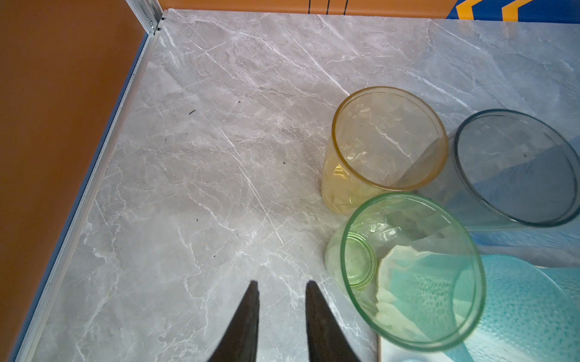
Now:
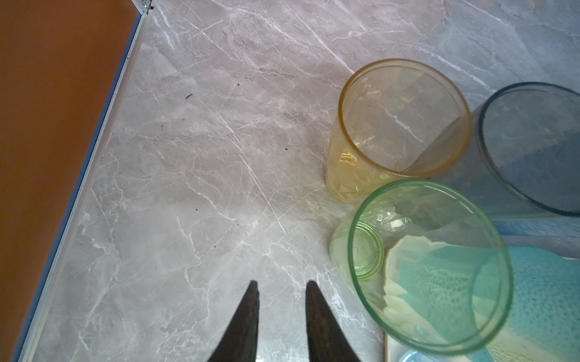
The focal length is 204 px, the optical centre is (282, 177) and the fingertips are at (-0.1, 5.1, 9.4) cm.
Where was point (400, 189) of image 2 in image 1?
[387, 201]
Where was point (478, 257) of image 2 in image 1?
[458, 264]
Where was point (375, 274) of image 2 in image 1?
[369, 283]
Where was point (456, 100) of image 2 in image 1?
[435, 124]
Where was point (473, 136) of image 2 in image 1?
[450, 155]
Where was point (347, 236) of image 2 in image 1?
[340, 245]
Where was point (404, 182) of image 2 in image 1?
[390, 195]
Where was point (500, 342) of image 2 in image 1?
[484, 346]
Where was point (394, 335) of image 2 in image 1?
[386, 336]
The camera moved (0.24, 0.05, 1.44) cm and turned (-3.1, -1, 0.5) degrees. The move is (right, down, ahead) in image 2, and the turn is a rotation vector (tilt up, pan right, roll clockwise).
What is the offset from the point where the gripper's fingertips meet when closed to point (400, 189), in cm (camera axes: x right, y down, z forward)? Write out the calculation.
In image 1: (387, 201)
Lens distortion: small
Corrected for the turn = (387, 201) rotated by (3.1, 1, -0.5) degrees = (391, 189)
Shift in x = 391 − 400 = -9 px, too small to triangulate
Depth by eye ≈ 12.3 cm
Right of the camera = (x − centre x) × depth ÷ focal length = (400 − 282) × 12.3 ÷ 204 = 7.1 cm
Down from the camera = (y − centre y) × depth ÷ focal length = (189 − 177) × 12.3 ÷ 204 = 0.7 cm
Offset = (right, down, depth) − fingertips = (7.1, 0.7, 12.3) − (-0.1, 5.1, 9.4) = (7.2, -4.4, 2.9) cm
Between the fingers? no
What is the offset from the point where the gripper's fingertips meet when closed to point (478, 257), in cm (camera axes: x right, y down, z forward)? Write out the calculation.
In image 1: (458, 264)
Lens distortion: small
Corrected for the turn = (458, 264) rotated by (3.1, 1, -0.5) degrees = (461, 251)
Shift in x = 461 − 478 = -17 px
Pixels from centre = 461 − 282 = 179 px
Depth = (focal length × move right − pixels from centre × move ahead) ÷ shift = (204 × 0.24 − 179 × 1.44) ÷ (-17) = (48.96 − 257.76) ÷ (-17) = -208.8 ÷ (-17) = 12.3 cm
Right of the camera ≈ 11.9 cm
Down from the camera ≈ 4.5 cm
Offset = (right, down, depth) − fingertips = (11.9, 4.5, 12.3) − (-0.1, 5.1, 9.4) = (12.0, -0.6, 2.9) cm
Between the fingers? no
